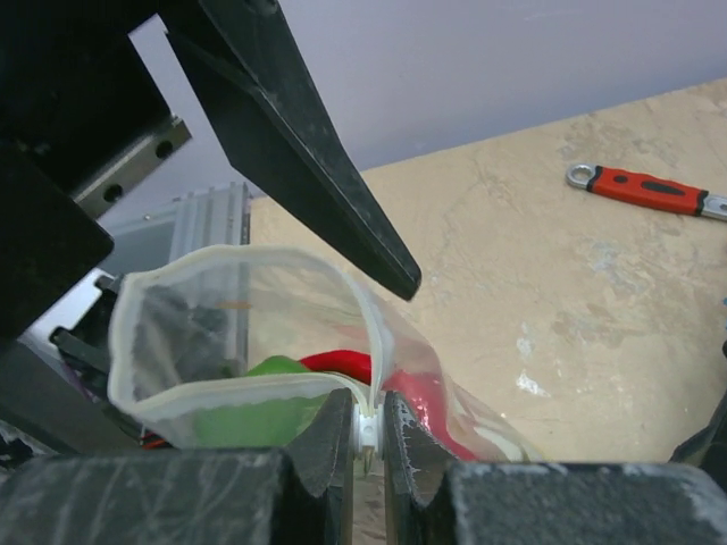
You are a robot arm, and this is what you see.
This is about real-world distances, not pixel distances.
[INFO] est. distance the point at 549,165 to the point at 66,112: 52.6 centimetres
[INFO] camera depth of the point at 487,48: 54.7 centimetres
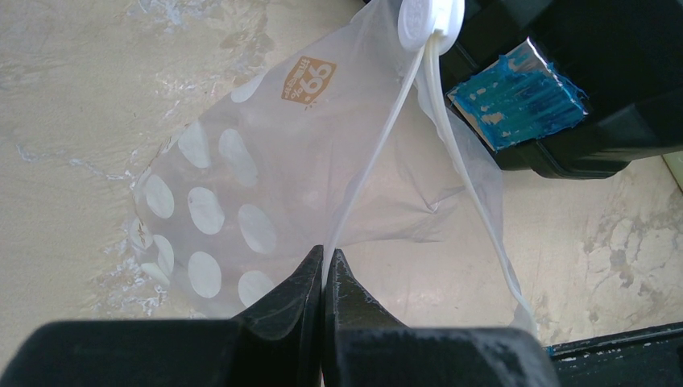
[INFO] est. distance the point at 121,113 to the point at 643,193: 57.8 centimetres
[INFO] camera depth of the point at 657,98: 19.8 centimetres
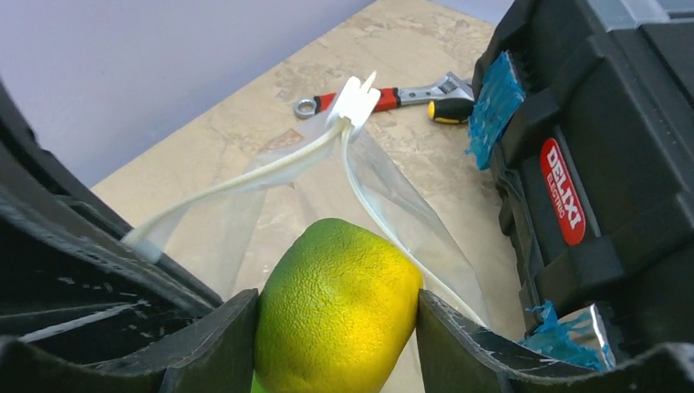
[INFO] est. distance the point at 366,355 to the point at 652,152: 17.1 centimetres
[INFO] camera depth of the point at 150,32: 44.3 centimetres
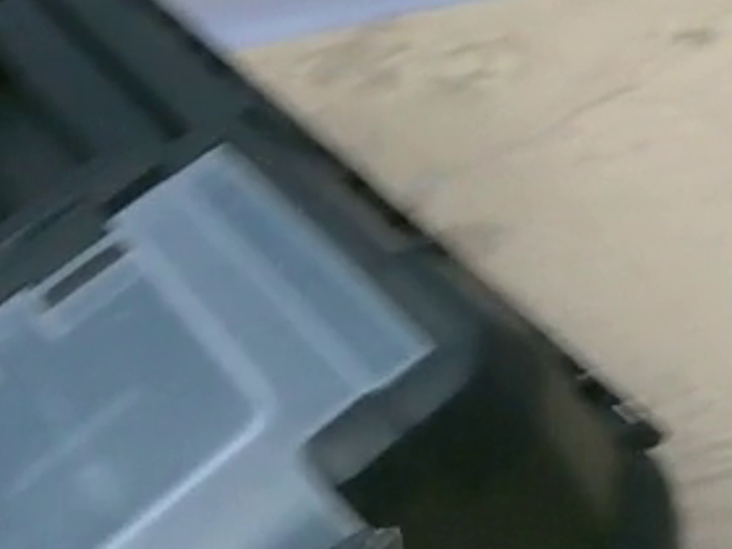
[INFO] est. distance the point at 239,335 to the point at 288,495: 4.8 centimetres
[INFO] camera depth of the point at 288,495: 23.9 centimetres
